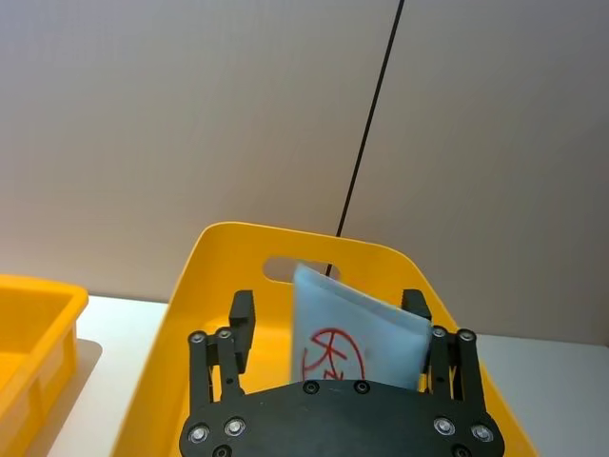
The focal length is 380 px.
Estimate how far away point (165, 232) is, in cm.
37.6
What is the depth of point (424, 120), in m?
0.35
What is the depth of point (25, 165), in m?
0.33
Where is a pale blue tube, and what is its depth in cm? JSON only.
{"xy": [358, 334], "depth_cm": 14.7}
